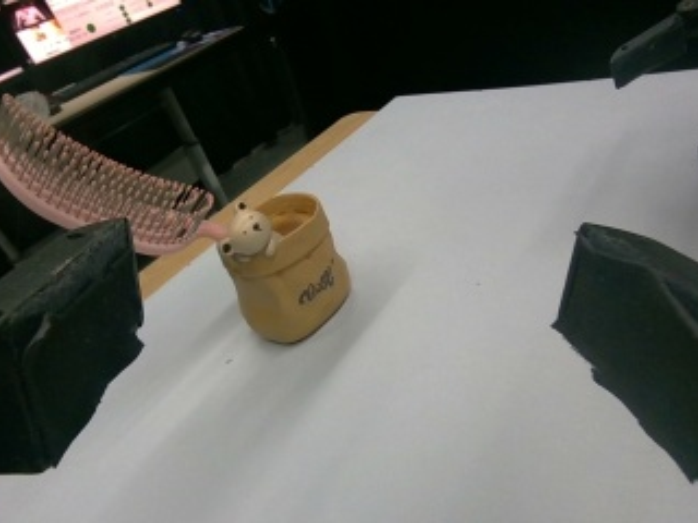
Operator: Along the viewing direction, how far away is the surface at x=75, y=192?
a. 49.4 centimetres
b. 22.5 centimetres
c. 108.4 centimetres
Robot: b. 22.5 centimetres
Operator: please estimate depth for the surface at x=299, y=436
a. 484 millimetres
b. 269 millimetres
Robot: b. 269 millimetres
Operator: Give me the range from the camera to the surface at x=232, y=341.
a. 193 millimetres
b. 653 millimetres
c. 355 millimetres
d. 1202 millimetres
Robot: c. 355 millimetres
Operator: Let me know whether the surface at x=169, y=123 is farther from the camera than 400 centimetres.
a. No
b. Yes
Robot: a. No
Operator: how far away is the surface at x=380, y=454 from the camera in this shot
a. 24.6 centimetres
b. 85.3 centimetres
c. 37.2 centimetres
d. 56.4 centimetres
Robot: a. 24.6 centimetres
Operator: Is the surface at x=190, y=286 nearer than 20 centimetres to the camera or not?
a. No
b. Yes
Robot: a. No
